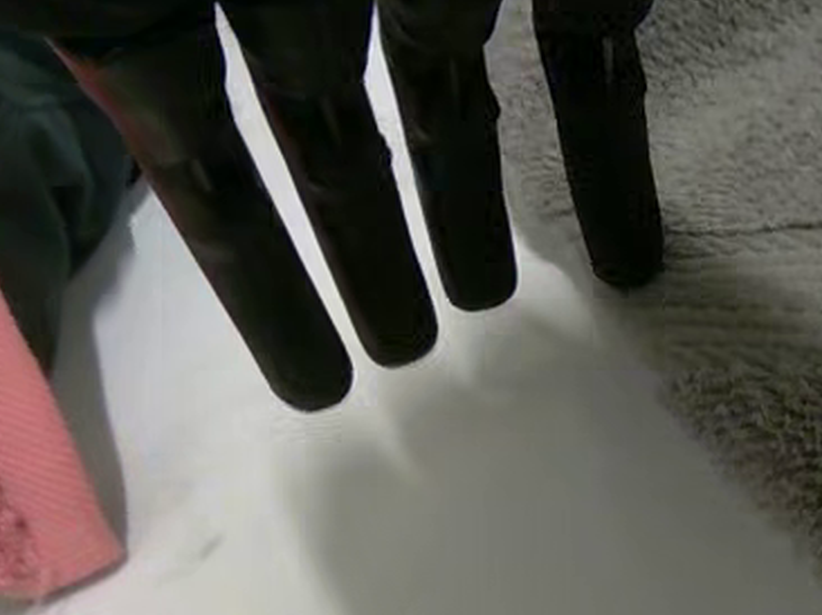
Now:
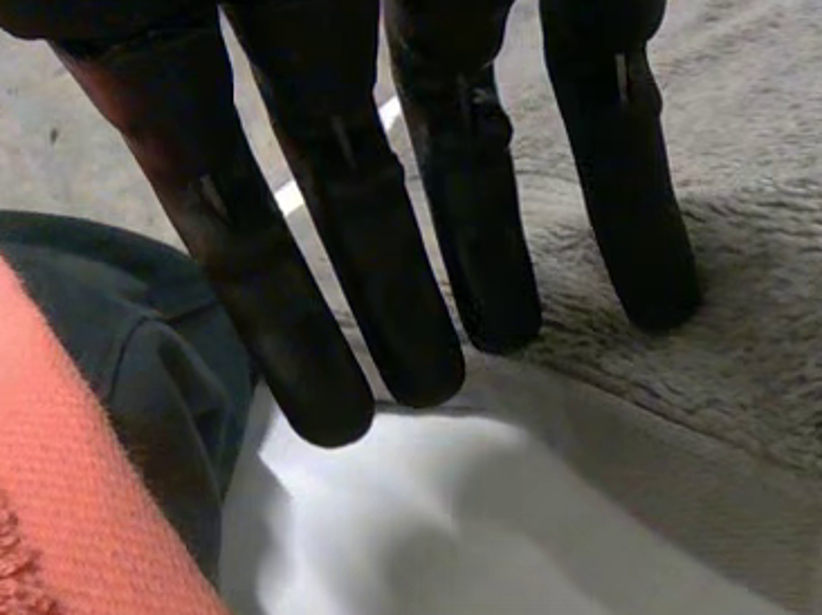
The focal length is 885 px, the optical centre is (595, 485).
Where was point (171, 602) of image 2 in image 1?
out of view
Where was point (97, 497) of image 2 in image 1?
out of view
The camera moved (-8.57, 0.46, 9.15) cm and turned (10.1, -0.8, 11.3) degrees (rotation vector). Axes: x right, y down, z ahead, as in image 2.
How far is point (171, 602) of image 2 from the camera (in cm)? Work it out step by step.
Same point in image 1: out of view, so can't triangulate
Depth by eye ≈ 9.0 cm
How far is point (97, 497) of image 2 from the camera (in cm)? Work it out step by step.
Same point in image 1: out of view, so can't triangulate
Depth by eye ≈ 9.6 cm
